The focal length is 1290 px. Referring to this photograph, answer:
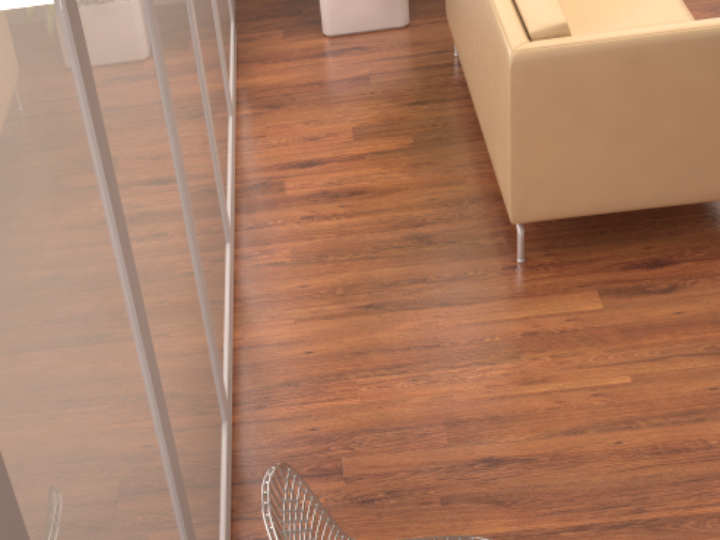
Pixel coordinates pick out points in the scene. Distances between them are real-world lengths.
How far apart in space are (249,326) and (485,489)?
1.15 metres

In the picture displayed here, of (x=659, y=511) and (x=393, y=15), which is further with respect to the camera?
(x=393, y=15)

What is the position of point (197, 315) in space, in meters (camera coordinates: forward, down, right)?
(3.45, 0.12, -0.44)

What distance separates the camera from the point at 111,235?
2.26 meters

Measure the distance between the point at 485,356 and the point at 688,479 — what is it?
0.81 metres

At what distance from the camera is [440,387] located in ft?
13.5

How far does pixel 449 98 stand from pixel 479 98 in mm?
714

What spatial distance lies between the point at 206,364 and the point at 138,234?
1.02 metres

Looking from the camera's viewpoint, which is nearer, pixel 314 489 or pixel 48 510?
pixel 48 510

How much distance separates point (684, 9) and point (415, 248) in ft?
4.92

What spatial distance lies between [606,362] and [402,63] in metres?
2.40

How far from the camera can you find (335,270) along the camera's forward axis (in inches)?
185

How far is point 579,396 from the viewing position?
13.2 feet

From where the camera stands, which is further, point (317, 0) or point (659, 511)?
point (317, 0)

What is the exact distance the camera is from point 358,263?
15.5ft

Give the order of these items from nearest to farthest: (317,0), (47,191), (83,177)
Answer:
(47,191) → (83,177) → (317,0)

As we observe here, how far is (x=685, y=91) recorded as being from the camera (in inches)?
170

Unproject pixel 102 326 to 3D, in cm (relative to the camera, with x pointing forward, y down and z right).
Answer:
(207, 9, -42)

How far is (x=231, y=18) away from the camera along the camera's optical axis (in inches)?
250

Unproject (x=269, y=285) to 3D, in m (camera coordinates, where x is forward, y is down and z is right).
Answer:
(4.67, 0.06, -0.33)

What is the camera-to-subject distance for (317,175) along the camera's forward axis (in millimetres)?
5304

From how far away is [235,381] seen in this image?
421 centimetres

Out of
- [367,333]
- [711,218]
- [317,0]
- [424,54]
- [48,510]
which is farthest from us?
[317,0]
